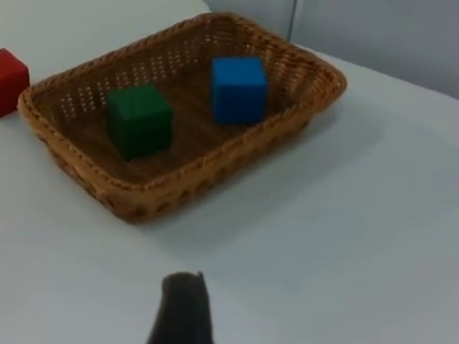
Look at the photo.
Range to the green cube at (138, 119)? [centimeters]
61.5 cm
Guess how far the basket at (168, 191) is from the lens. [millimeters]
542 mm
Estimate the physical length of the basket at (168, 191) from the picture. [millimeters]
281 mm
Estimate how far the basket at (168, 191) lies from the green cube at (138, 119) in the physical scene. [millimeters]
98 mm
